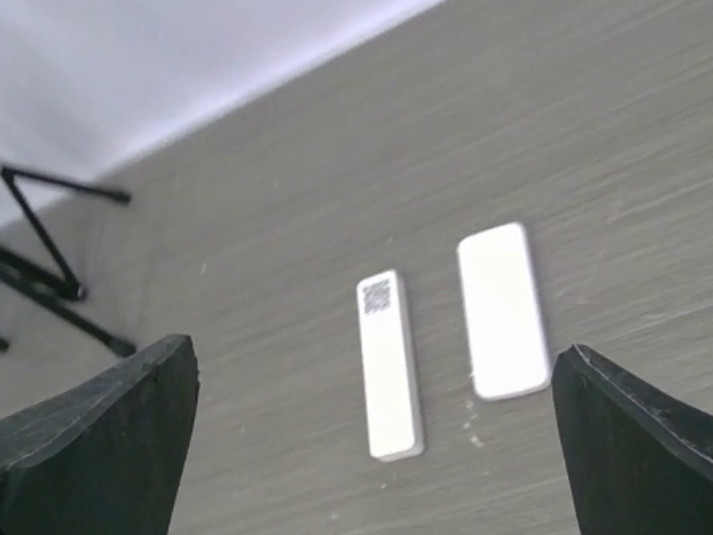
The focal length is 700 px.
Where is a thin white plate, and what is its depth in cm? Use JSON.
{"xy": [509, 351], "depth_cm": 48.3}
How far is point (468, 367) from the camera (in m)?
0.512
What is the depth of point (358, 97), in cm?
70.6
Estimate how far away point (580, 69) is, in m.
0.586
